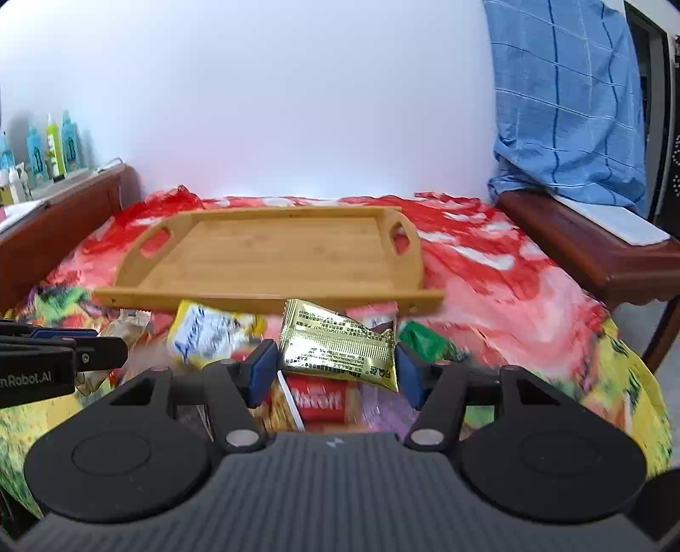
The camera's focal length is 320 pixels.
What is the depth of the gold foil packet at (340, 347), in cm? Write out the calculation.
True span ≈ 3.1 cm
Endpoints: (335, 379), (346, 316)
Apparent span = √((346 - 335)² + (379 - 316)²) = 64 px
Distance = focal length · true span / apparent span = 320 · 3.1 / 64 = 15.5 cm
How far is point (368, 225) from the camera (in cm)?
47.5
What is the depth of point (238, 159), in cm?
71.1
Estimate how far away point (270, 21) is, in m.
0.54
